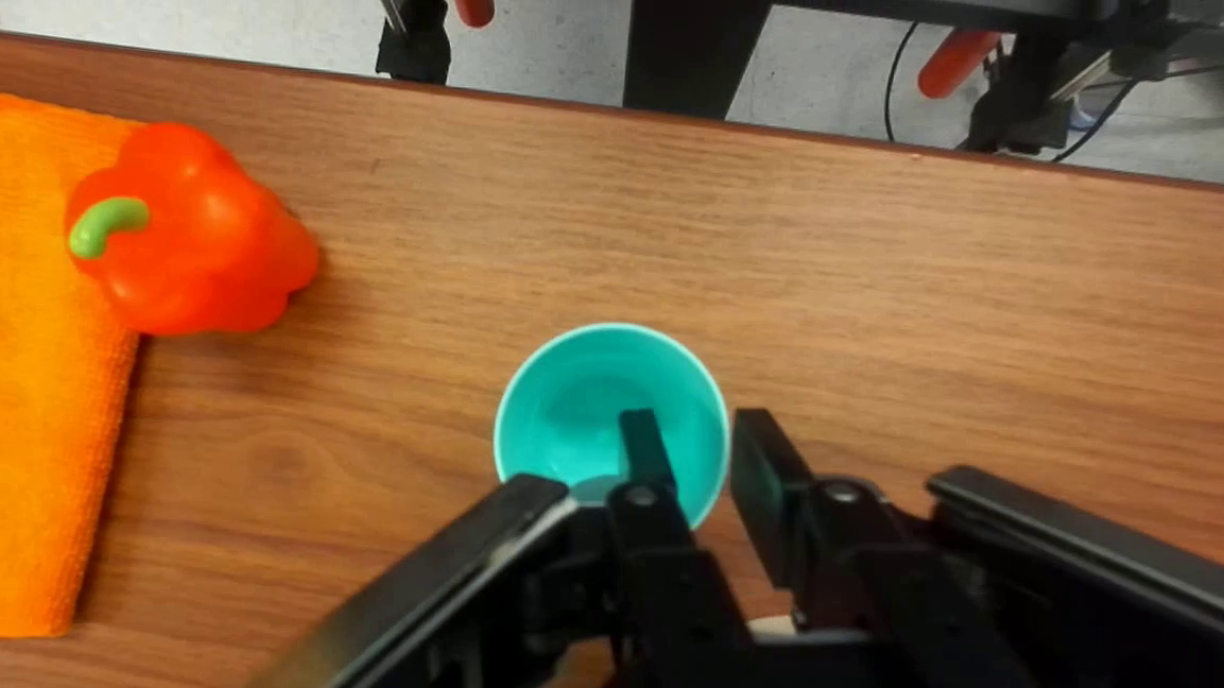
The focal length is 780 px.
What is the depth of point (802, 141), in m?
0.241
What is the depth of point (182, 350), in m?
0.244
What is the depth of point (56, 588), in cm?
22.7
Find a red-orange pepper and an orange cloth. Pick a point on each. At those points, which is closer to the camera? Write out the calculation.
Red-orange pepper: pixel (189, 240), depth ≈ 18.8 cm
Orange cloth: pixel (10, 341), depth ≈ 23.1 cm
Depths: 18.8 < 23.1
Closer to the camera: red-orange pepper
